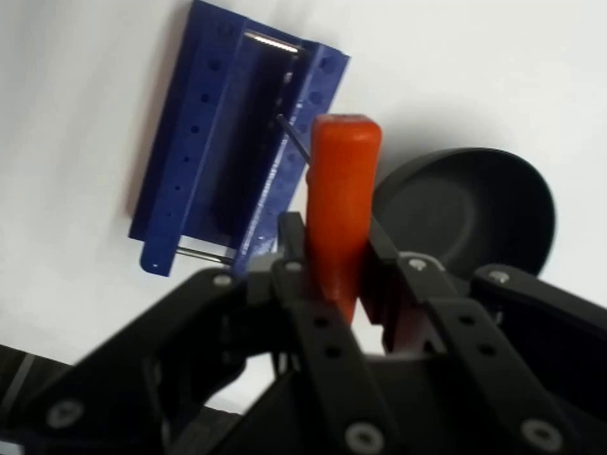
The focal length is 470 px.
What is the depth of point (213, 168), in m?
0.365
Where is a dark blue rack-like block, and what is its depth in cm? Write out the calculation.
Position in the image: (227, 165)
Endpoints: (196, 237), (271, 28)
Size in pixels = √((271 - 196)² + (237 - 28)²) = 222 px
Actual size ≈ 16.8 cm
Depth = focal length × actual size / size in pixels = 470 × 16.8 / 222 = 35.6 cm
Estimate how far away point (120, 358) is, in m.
0.090
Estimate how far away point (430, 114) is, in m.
0.387
